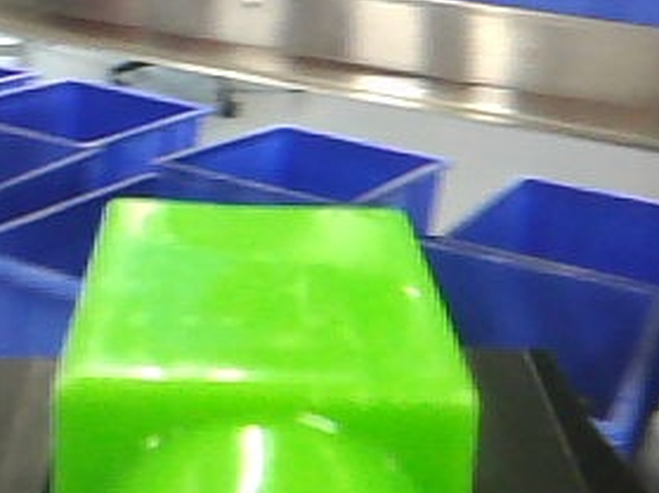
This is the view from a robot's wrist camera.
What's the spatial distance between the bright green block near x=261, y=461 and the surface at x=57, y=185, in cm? 171.7 cm
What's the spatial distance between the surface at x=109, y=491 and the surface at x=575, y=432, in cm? 4.7 cm
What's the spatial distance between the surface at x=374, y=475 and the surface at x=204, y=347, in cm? 1.6 cm
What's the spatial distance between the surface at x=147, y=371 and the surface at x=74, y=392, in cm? 0.6 cm
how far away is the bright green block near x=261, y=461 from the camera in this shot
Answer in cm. 8.8 cm
